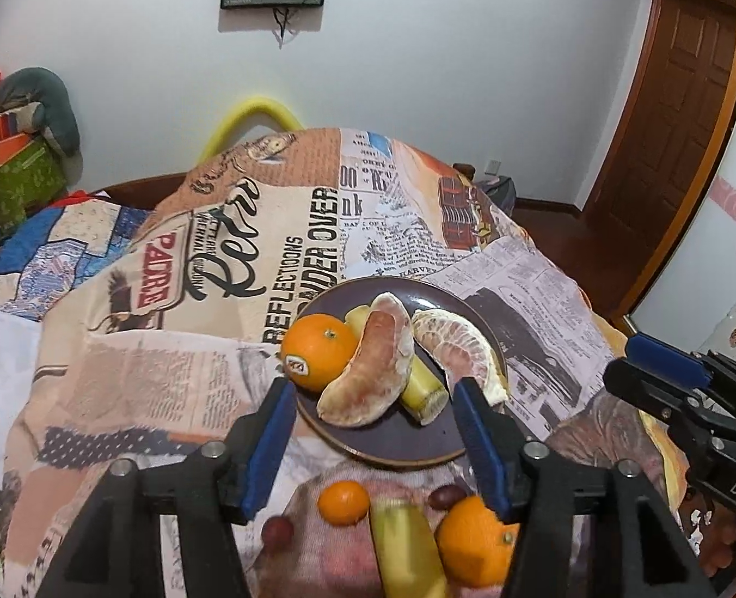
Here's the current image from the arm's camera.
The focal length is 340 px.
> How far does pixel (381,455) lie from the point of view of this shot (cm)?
21.9 cm
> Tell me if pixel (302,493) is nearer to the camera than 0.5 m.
yes
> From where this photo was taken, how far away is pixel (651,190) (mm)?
1399 mm
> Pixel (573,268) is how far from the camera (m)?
1.615 m
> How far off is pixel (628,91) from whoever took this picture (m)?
1.332 m
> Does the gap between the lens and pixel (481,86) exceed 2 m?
no
